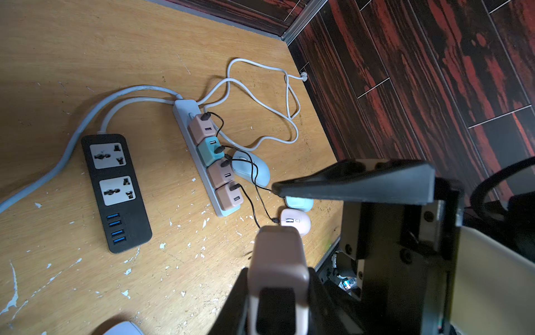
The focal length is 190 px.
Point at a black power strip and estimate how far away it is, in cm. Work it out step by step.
Position in the image: (114, 180)
Edge pixels: (100, 134), (132, 247)
Size in the image = sqrt((132 - 100)**2 + (247 - 134)**2) = 117 px
Physical size ~ 15.9 cm
Distance from the camera = focal length * physical size / size in the image = 190 * 15.9 / 117 = 25.8 cm
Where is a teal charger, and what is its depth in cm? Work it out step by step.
Position in the image: (210, 143)
Edge pixels: (200, 155), (220, 145)
Size in the image = sqrt((220 - 200)**2 + (155 - 145)**2) = 22 px
Physical size ~ 4.1 cm
Distance from the camera = focal length * physical size / size in the image = 190 * 4.1 / 22 = 35.4 cm
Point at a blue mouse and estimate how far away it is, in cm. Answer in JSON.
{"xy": [240, 166], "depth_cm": 41.4}
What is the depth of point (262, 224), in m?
0.442
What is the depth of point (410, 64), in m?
0.567
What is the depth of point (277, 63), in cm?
68.4
